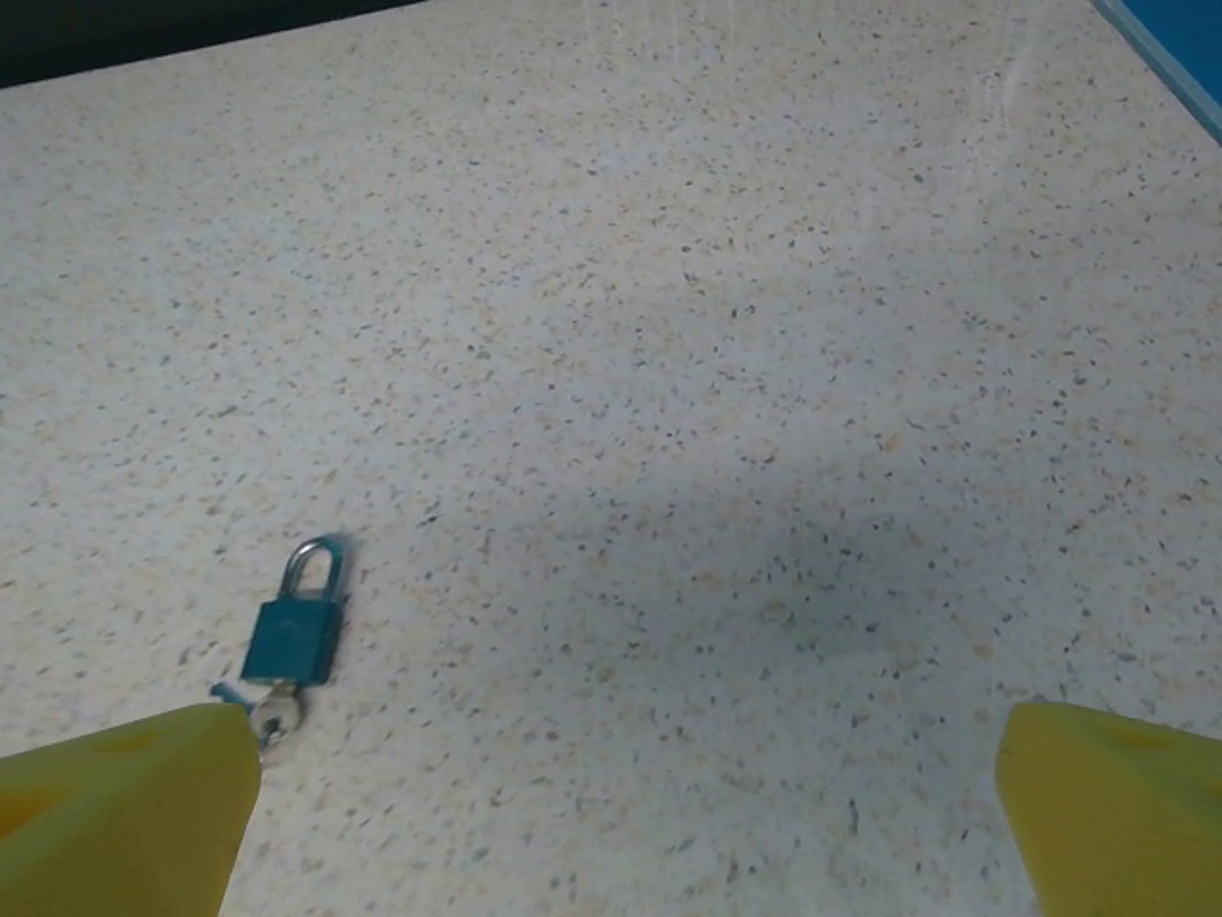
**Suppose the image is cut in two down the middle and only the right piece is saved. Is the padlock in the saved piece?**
No.

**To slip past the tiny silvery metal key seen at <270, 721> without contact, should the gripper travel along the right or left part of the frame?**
Right.

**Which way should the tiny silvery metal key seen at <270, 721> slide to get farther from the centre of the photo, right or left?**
Left.

